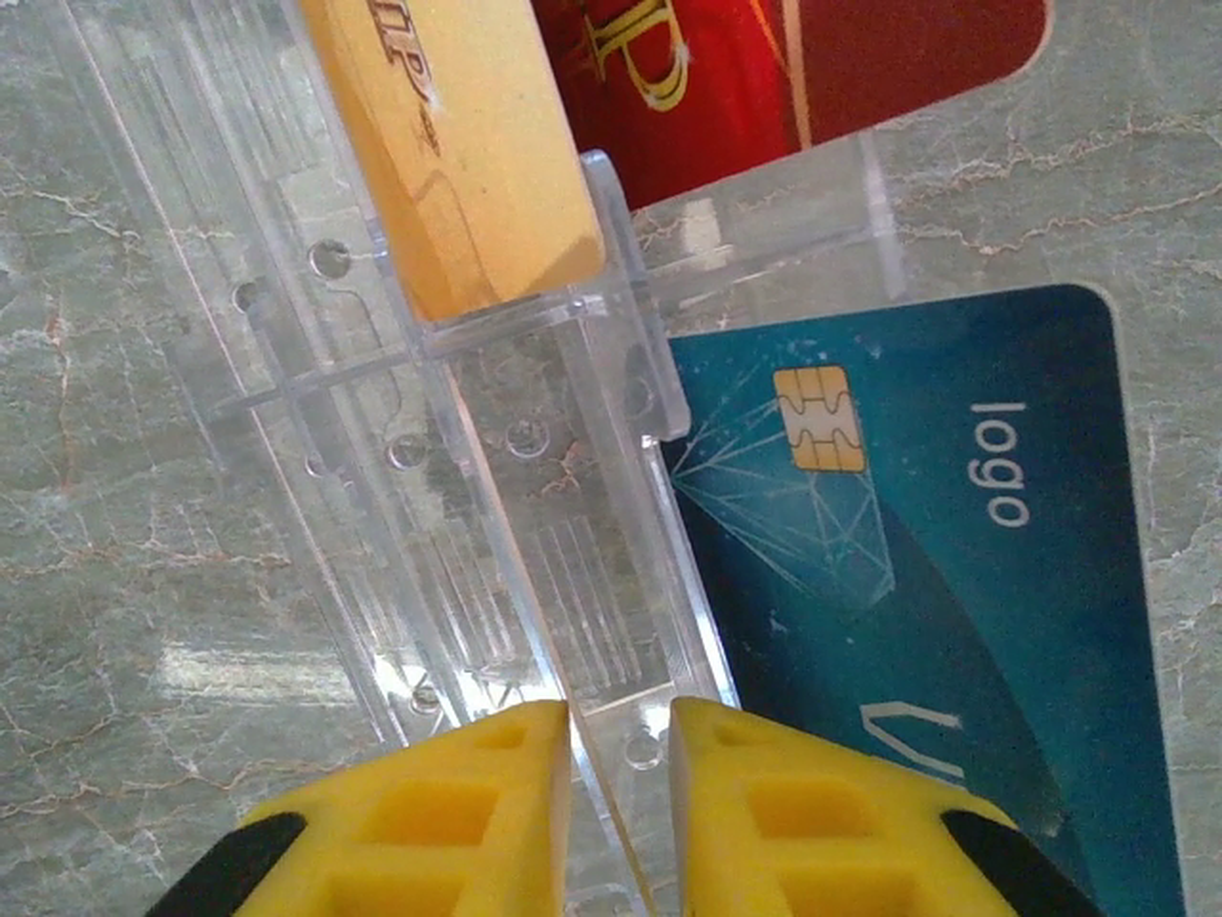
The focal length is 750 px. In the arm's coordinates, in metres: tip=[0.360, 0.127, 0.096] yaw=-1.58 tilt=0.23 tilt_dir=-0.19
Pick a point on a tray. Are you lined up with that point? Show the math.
Tray: at (480, 497)
Going straight down, the gripper lands at: (606, 533)
Offset right in the picture ~ -0.028 m
Offset up in the picture ~ 0.008 m
Picture right, in the arm's axes = (cos(yaw), sin(yaw)) = (cos(-1.58), sin(-1.58)) = (-0.009, -1.000)
Picture up, in the arm's axes = (-sin(yaw), cos(yaw)) = (1.000, -0.009)
Move = offset right * picture right + offset up * picture up = -0.028 * (-0.009, -1.000) + 0.008 * (1.000, -0.009) = (0.008, 0.028) m
Goal = tip + move = (0.360, 0.127) + (0.008, 0.028) = (0.368, 0.155) m
Length of the move = sqrt(0.008**2 + 0.028**2) = 0.029 m
Lined up (within 0.02 m)? 0.029 >= 0.02, so no
